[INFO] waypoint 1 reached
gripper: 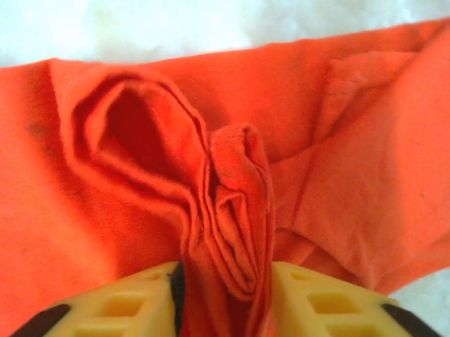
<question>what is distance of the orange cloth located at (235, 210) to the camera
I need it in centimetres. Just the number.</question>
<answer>10.5</answer>
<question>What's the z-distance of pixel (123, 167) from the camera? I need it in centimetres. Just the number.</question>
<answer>10.1</answer>
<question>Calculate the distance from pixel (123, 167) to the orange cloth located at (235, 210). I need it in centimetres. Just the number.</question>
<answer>4.5</answer>
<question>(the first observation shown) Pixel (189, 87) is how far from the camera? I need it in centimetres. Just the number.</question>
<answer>11.8</answer>
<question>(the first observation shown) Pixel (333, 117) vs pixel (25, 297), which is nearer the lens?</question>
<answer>pixel (25, 297)</answer>
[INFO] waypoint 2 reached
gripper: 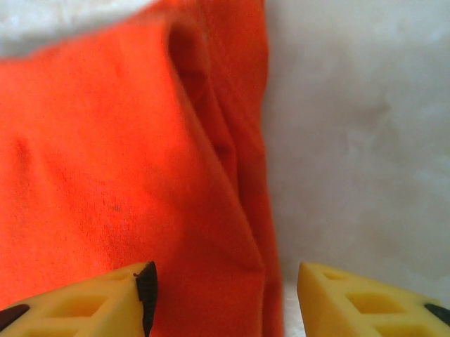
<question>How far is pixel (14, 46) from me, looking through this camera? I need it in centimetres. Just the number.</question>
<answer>16.9</answer>
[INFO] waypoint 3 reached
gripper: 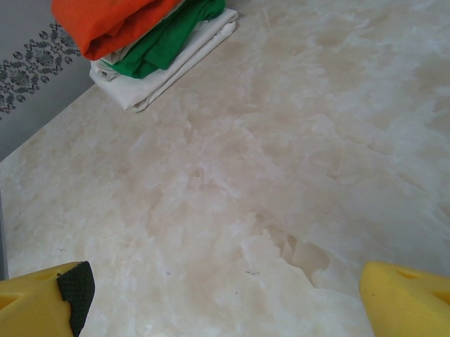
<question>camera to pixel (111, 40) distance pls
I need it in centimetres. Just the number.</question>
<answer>37.8</answer>
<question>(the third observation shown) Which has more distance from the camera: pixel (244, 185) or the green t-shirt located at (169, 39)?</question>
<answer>green t-shirt located at (169, 39)</answer>
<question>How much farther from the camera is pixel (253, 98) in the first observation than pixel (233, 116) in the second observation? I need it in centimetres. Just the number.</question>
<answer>2.2</answer>
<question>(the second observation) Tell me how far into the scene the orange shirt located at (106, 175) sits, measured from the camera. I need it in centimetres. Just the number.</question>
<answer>11.1</answer>
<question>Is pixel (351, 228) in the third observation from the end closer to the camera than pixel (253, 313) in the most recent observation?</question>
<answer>Yes</answer>
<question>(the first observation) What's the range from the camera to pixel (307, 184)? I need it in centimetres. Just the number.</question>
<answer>12.8</answer>
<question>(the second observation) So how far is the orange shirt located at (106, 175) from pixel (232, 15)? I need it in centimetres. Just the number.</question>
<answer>8.1</answer>
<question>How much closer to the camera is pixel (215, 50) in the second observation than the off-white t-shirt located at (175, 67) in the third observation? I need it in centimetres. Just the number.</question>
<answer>31.9</answer>
